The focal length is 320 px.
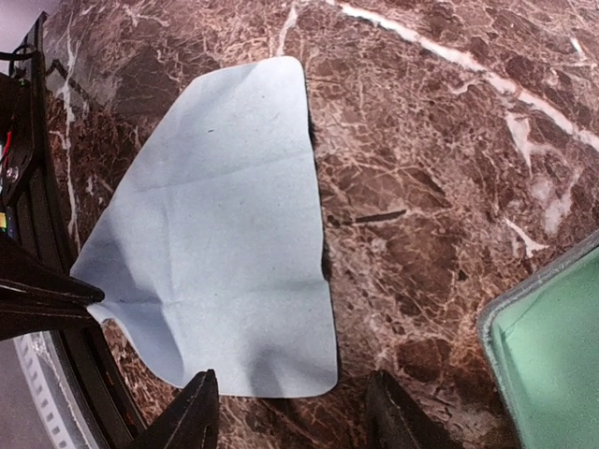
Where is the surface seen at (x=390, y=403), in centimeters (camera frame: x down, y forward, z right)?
(4.7, 7.3, 2.7)

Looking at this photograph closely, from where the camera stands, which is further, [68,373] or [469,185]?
[68,373]

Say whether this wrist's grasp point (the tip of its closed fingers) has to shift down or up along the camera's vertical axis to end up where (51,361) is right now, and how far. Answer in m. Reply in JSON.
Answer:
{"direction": "down", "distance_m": 0.037}

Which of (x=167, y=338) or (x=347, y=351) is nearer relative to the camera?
(x=347, y=351)

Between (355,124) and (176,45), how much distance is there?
11.6cm

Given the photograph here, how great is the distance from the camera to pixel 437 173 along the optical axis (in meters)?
0.098

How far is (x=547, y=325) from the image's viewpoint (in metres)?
0.075

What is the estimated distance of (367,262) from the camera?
10.3 cm

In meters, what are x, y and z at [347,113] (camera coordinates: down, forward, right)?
(-0.041, 0.112, 0.021)

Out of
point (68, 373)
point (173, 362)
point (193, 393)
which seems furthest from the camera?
point (68, 373)

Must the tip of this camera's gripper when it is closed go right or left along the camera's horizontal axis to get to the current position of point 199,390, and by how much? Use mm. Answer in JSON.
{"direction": "left", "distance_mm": 26}

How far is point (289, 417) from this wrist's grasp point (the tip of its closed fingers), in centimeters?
2.2

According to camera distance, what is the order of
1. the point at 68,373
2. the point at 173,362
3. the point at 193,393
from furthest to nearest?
the point at 68,373, the point at 173,362, the point at 193,393

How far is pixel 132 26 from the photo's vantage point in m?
0.176

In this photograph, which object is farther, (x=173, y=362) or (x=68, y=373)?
(x=68, y=373)

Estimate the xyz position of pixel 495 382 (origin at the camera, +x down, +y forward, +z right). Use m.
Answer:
(0.050, 0.080, 0.066)

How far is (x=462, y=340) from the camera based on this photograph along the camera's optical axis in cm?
8.8

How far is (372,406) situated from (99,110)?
214 mm

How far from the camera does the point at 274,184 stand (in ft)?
0.386

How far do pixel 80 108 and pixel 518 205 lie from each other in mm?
252

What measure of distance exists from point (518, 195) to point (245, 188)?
0.098 m

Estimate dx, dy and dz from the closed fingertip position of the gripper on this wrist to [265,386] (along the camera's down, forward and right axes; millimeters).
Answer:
(8, 15, -10)

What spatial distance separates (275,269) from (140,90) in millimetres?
129

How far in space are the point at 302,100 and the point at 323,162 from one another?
0.027 metres

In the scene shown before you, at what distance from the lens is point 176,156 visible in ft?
0.446

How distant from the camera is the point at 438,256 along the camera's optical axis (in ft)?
0.310

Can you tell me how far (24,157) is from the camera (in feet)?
0.634
